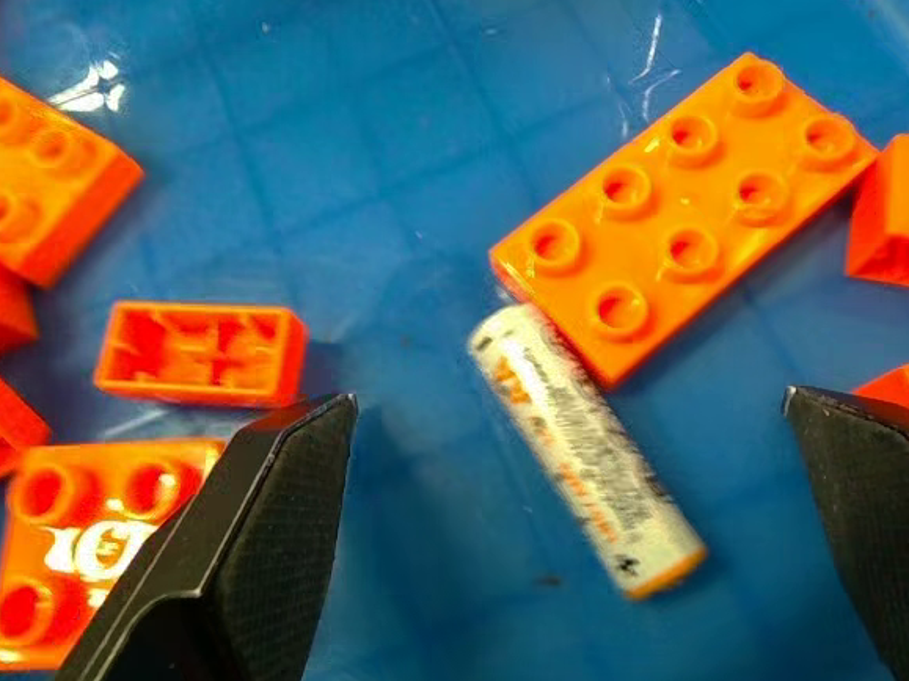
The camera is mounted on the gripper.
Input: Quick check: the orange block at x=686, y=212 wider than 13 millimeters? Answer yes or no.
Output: yes
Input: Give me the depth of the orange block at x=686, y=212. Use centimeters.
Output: 10.8 centimeters
